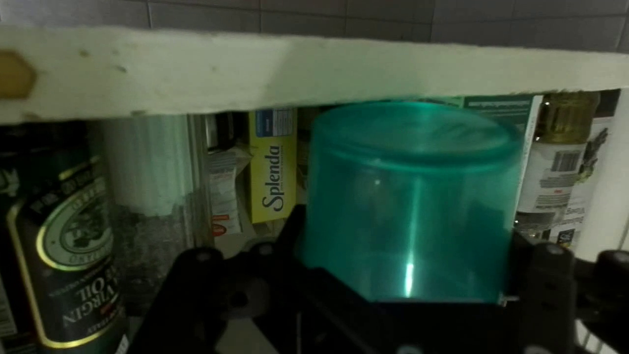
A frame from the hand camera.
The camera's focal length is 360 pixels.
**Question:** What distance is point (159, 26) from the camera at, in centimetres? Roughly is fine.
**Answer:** 33 centimetres

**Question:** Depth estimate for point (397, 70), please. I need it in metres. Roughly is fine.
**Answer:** 0.13 metres

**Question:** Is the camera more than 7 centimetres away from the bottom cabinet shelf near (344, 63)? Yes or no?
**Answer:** Yes

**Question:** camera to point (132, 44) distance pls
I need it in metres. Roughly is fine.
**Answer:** 0.09 metres

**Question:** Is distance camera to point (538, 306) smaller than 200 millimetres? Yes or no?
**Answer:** Yes

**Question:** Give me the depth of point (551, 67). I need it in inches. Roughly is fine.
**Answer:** 7 inches

